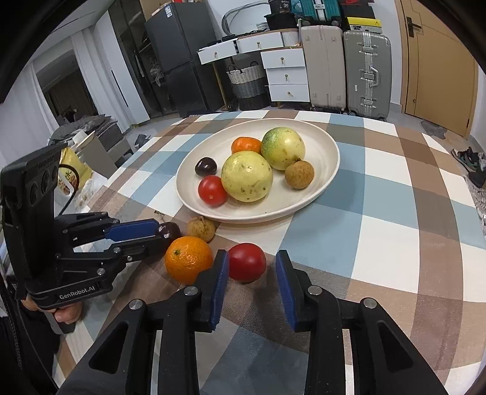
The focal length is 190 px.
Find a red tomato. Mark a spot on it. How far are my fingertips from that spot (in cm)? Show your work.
Where the fingertips would meet: pixel (253, 261), depth ≈ 12.9 cm
Red tomato: pixel (247, 262), depth ≈ 13.3 cm
Forward = object depth - fingertip depth = 13.3 - 12.9 = 0.4 cm
Right of the fingertips ≈ -0.5 cm
Down from the fingertips ≈ 0.2 cm
Total distance = √(forward² + right² + down²) = √(0.4² + (-0.5)² + 0.2²) = 0.7 cm
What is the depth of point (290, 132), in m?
0.201
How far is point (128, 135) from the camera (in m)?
2.963
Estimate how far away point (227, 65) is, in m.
1.836
